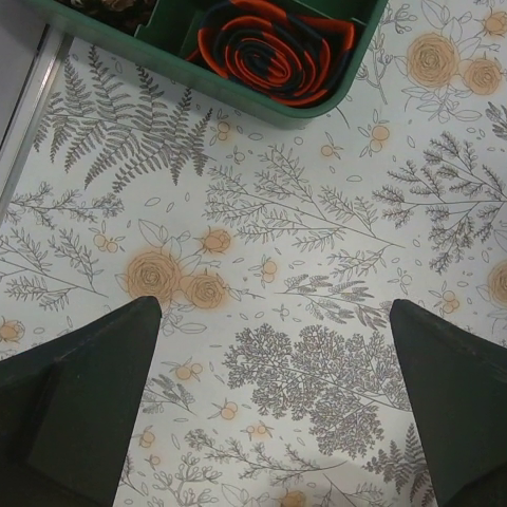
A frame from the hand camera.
What's the camera's distance to the green compartmented tray located at column 174, row 20 (meters)? Number only. 0.262
sideways move needed to align with the green compartmented tray located at column 174, row 20 (meters)? Number only. Use signs: + is right. -0.066
